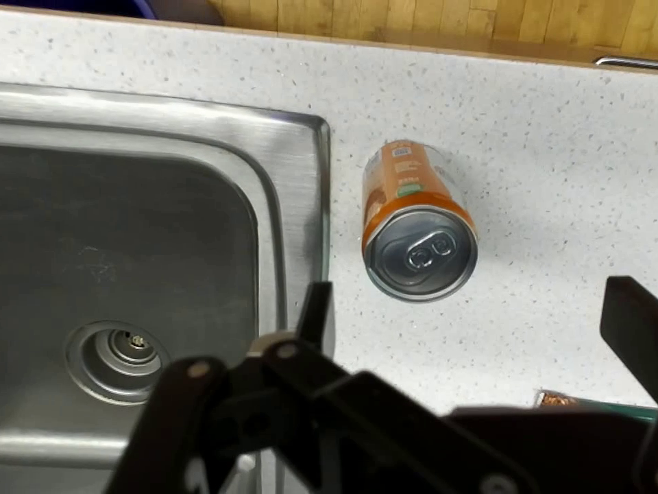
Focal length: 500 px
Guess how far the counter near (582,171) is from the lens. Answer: Approx. 319 millimetres
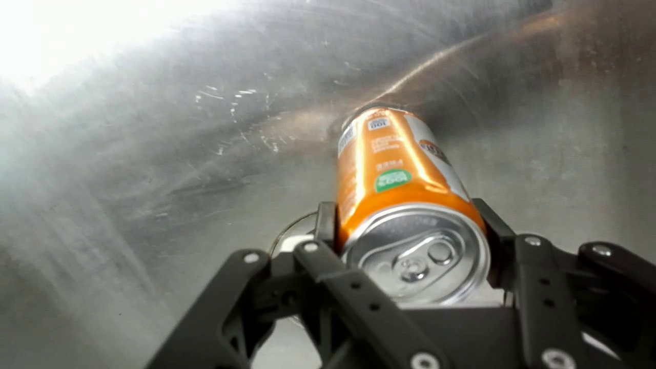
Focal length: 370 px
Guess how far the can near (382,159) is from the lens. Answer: Approx. 155 millimetres
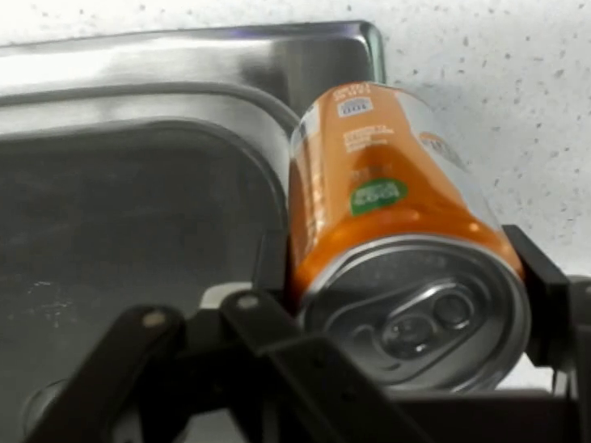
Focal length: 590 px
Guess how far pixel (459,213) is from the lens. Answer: Approx. 136 millimetres
